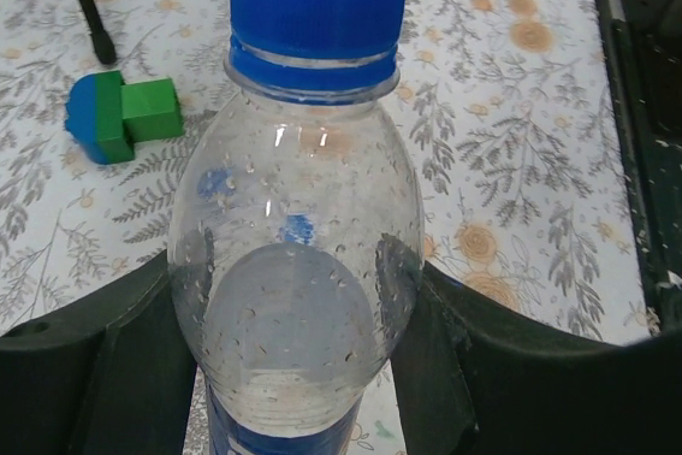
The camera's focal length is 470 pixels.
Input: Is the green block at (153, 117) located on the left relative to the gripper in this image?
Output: yes
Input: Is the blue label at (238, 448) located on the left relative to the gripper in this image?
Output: yes
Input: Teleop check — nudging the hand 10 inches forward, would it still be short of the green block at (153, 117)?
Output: no
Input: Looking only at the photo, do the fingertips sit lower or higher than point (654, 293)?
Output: higher
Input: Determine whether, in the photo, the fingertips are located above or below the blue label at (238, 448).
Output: above
